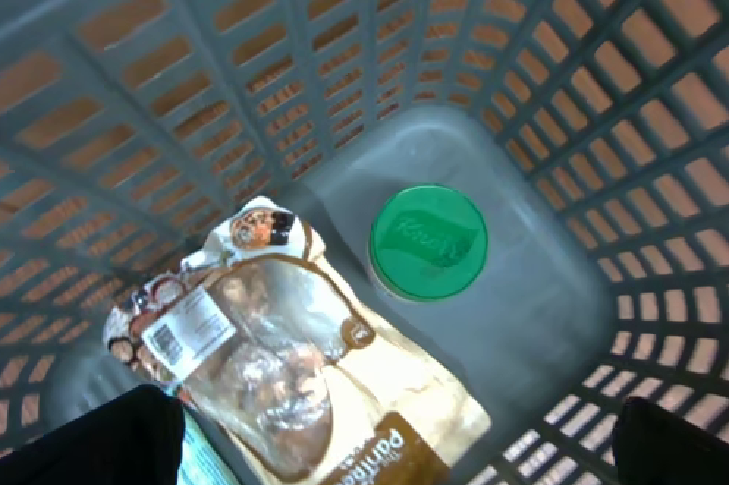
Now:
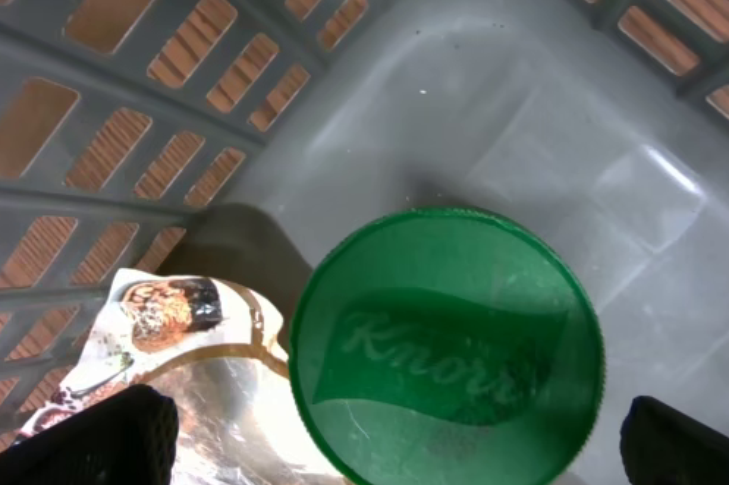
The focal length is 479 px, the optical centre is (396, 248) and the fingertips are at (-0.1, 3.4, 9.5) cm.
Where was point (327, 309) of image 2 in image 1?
[396, 212]
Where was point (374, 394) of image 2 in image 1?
[404, 249]
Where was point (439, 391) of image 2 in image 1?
[429, 251]
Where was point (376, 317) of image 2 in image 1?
[410, 219]
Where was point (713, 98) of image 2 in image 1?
[538, 184]
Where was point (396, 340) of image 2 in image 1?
[415, 229]
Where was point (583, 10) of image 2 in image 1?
[491, 135]
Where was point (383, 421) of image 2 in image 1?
[409, 256]
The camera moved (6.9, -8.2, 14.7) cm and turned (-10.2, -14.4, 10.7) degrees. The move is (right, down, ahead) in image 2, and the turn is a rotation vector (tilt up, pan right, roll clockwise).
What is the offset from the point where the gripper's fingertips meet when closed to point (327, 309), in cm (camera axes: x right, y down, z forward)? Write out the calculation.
Same point in image 1: (396, 212)
Lens distortion: small
Corrected for the turn = (396, 212) rotated by (10.2, 14.4, -10.7) degrees = (505, 111)
Disparity in y = 111 − 309 = -198 px
Pixels from centre = 111 − 248 = -137 px
Depth = (focal length × move down − pixels from centre × move ahead) / disparity = (479 × (-8.2) − (-137) × 14.7) / (-198) = (-3927.8 − (-2013.9)) / (-198) = -1913.9 / (-198) = 9.7 cm
Right of the camera = (x − centre x) × depth / focal length = (327 − 396) × 9.7 / 479 = -1.4 cm
Down from the camera = (y − centre y) × depth / focal length = (309 − 248) × 9.7 / 479 = 1.2 cm
From the fingertips = (right, down, depth) − fingertips = (-1.4, 1.2, 9.7) − (-0.1, 3.4, 9.5) = (-1.3, -2.2, 0.2) cm
Is that point where the fingertips would close? no
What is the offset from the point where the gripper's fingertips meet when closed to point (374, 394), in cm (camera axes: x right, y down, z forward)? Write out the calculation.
Same point in image 1: (404, 249)
Lens distortion: small
Corrected for the turn = (404, 249) rotated by (10.2, 14.4, -10.7) degrees = (520, 148)
Disparity in y = 148 − 394 = -246 px
Pixels from centre = 148 − 248 = -100 px
Depth = (focal length × move down − pixels from centre × move ahead) / disparity = (479 × (-8.2) − (-100) × 14.7) / (-246) = (-3927.8 − (-1470)) / (-246) = -2457.8 / (-246) = 10.0 cm
Right of the camera = (x − centre x) × depth / focal length = (374 − 396) × 10.0 / 479 = -0.5 cm
Down from the camera = (y − centre y) × depth / focal length = (394 − 248) × 10.0 / 479 = 3.0 cm
From the fingertips = (right, down, depth) − fingertips = (-0.5, 3.0, 10.0) − (-0.1, 3.4, 9.5) = (-0.4, -0.4, 0.5) cm
Is that point where the fingertips would close? maybe
